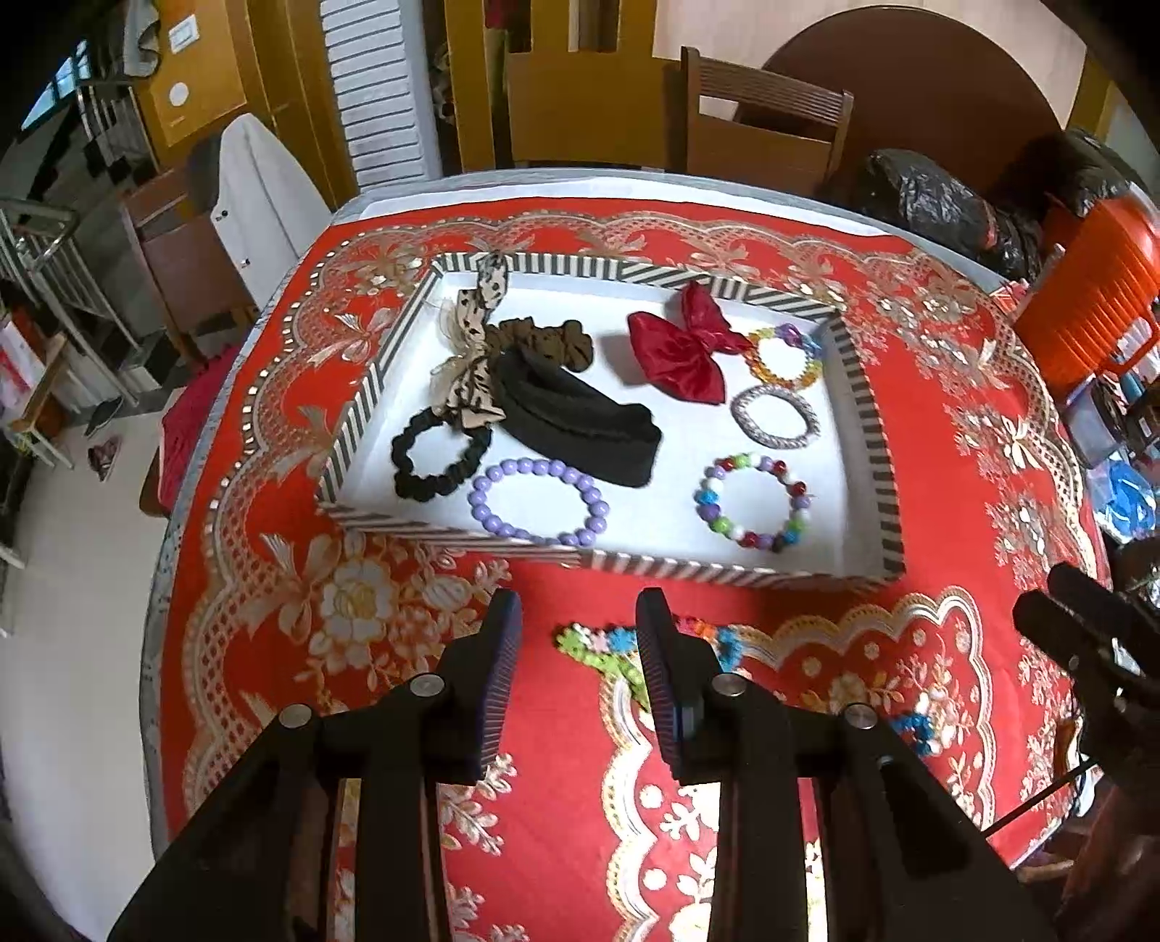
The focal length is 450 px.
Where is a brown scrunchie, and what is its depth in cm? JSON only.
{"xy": [565, 345], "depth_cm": 29.0}
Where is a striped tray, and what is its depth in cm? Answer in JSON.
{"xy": [852, 548], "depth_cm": 24.1}
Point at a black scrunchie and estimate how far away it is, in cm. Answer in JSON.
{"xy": [417, 488], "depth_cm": 24.3}
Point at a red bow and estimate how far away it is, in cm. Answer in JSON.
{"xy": [674, 358], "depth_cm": 27.7}
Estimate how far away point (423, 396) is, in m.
0.288
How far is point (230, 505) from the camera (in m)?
0.246
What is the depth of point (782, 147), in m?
0.661
